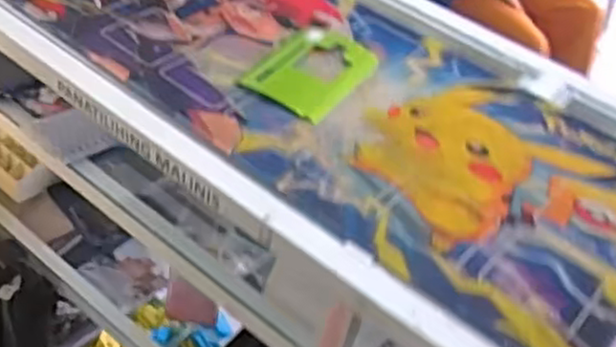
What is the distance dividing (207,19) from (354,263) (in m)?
0.33

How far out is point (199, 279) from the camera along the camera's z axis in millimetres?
760

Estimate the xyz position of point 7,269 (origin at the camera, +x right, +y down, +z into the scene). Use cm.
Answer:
(-39.0, 12.4, 91.1)

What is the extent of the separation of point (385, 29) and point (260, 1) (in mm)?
135

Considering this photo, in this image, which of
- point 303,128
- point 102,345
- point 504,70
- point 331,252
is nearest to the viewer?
point 331,252

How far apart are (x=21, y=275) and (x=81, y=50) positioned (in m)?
0.38

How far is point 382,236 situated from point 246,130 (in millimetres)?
153

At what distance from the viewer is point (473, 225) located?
1.911 feet

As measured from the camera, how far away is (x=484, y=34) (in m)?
0.81

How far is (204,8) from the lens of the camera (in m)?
0.75

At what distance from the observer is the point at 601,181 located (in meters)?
0.65

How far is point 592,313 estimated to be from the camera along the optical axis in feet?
1.75

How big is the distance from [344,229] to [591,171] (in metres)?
0.24

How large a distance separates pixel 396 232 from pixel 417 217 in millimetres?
26

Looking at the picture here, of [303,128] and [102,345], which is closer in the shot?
[303,128]

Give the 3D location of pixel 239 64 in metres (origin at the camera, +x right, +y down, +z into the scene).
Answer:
(-0.065, -0.103, 0.690)

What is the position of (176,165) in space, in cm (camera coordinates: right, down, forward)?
(-10.9, -0.6, 59.7)

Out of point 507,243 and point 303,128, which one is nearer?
point 507,243

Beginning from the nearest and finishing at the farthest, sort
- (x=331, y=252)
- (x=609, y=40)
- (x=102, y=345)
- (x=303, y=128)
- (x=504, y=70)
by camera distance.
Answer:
(x=331, y=252) → (x=303, y=128) → (x=504, y=70) → (x=102, y=345) → (x=609, y=40)

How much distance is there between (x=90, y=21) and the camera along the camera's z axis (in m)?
0.71

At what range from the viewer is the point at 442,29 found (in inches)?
31.94

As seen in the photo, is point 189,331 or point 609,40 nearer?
point 189,331

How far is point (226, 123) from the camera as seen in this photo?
624 millimetres
